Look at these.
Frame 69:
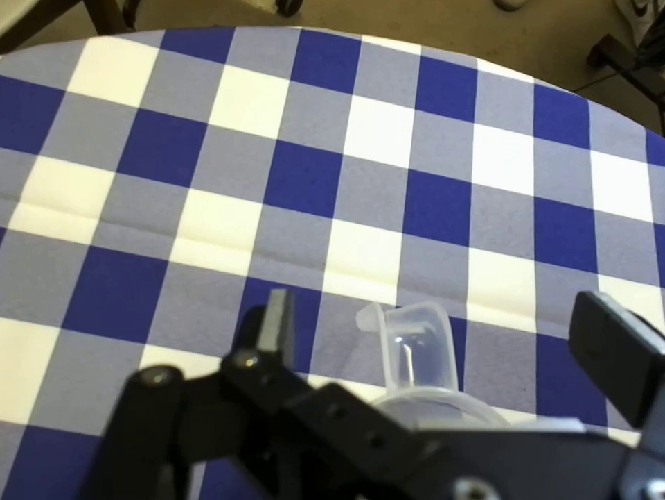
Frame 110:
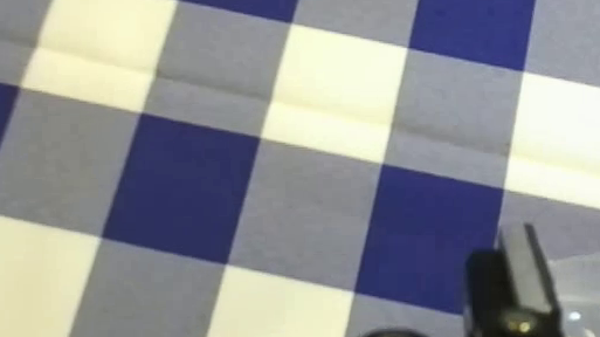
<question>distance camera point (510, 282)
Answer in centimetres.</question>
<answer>Approximately 14.1 centimetres</answer>
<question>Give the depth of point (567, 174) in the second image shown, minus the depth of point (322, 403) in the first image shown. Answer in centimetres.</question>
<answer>18.0 centimetres</answer>
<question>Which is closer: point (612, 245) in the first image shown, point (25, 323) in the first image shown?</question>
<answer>Point (25, 323) in the first image shown</answer>
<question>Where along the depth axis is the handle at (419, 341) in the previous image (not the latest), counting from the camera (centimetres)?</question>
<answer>Approximately 26.5 centimetres</answer>
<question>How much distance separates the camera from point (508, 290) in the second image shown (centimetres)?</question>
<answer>Approximately 14.1 centimetres</answer>
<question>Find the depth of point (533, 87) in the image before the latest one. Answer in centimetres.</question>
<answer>Approximately 34.9 centimetres</answer>
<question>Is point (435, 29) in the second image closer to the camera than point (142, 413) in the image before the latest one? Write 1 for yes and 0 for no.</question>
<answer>0</answer>
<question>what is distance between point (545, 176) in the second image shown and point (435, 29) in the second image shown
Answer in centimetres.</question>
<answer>Approximately 6.5 centimetres</answer>
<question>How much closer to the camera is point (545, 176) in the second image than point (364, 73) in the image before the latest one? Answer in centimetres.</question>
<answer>5.6 centimetres</answer>
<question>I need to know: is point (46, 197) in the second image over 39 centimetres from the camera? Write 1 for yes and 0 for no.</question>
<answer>0</answer>
